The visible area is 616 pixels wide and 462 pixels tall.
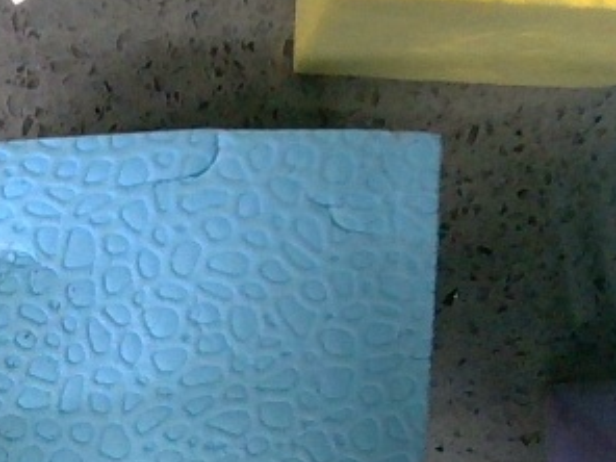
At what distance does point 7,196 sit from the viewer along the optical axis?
9.1 cm

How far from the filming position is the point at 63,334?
3.60 inches

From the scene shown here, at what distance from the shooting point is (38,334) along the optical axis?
9.1cm

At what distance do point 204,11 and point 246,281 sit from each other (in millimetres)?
71

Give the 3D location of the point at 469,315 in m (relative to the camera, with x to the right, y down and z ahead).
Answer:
(0.029, 0.015, 0.154)

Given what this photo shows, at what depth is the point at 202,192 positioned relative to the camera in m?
0.093

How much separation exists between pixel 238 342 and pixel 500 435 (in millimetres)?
80

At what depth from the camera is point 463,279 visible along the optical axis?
15.4cm

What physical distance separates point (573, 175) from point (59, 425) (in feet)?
0.338

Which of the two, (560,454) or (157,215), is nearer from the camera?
(157,215)

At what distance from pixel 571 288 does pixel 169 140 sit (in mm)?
91

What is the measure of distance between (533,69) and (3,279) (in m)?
0.087

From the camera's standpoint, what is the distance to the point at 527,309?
0.509 feet

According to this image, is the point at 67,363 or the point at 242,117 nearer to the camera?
the point at 67,363

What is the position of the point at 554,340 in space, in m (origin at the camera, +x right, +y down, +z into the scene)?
(0.044, 0.020, 0.156)

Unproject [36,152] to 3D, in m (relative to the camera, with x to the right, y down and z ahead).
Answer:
(-0.031, -0.009, 0.091)

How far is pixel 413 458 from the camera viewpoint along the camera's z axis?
9.6 cm

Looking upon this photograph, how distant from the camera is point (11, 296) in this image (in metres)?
0.091

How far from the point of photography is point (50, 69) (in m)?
0.145

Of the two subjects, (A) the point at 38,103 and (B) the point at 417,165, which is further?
(A) the point at 38,103
